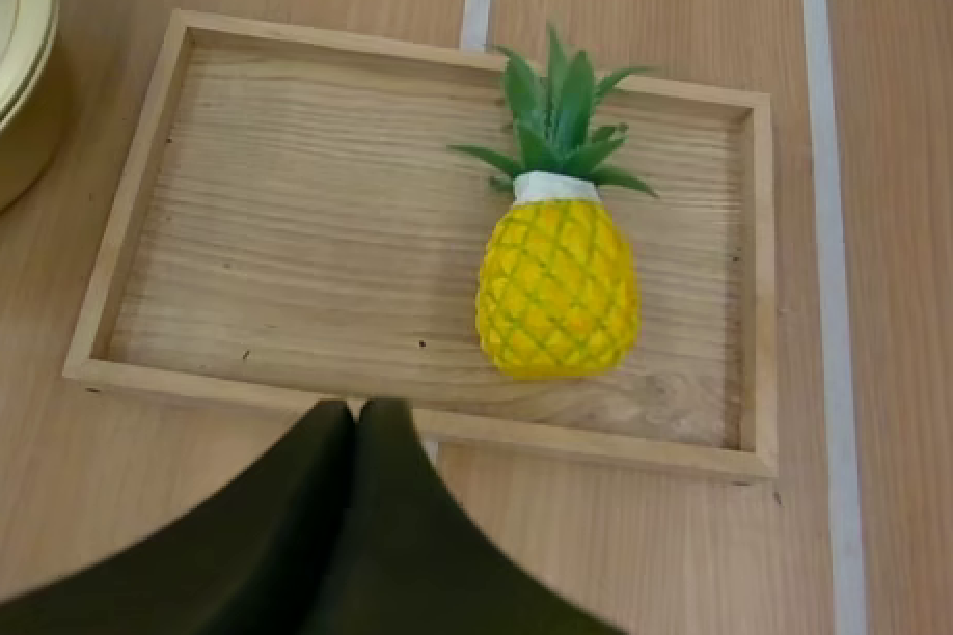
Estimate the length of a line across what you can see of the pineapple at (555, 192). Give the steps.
Real size ≈ 11.0 cm
Endpoints: (544, 78), (574, 375)
Size in the image = sqrt((574 - 544)^2 + (375 - 78)^2) = 299 px
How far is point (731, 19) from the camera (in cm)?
38.4
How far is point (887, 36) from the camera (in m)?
0.39
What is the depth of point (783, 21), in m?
0.39
